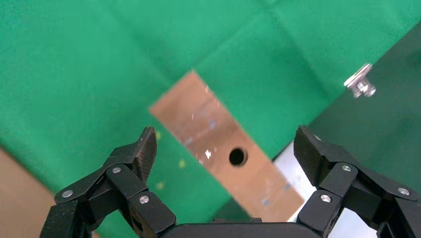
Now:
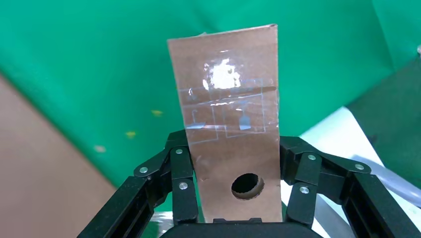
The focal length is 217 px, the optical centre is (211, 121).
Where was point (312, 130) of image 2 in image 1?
[281, 157]
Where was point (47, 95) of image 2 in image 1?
[35, 151]
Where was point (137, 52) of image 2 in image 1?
[117, 105]
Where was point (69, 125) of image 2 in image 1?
[55, 177]
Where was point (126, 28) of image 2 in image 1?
[107, 86]
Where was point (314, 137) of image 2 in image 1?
[284, 163]
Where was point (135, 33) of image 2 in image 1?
[114, 90]
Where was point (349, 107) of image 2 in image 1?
hidden
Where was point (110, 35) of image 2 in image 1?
[93, 94]
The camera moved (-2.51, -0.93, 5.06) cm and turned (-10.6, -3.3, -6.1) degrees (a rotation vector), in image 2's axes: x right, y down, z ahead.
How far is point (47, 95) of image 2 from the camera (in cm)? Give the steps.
In image 1: (35, 151)
Lens distortion: small
Without the rotation = (35, 151) rotated by (10.6, 3.3, 6.1) degrees = (55, 93)
Shift in x = 55 - 47 = 8 px, too small to triangulate
Estimated depth ~ 33.7 cm
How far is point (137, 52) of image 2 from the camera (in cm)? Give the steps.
In image 1: (117, 105)
Lens distortion: small
Without the rotation = (117, 105) rotated by (10.6, 3.3, 6.1) degrees = (133, 55)
Shift in x = 133 - 137 = -4 px, too small to triangulate
Estimated depth ~ 34.3 cm
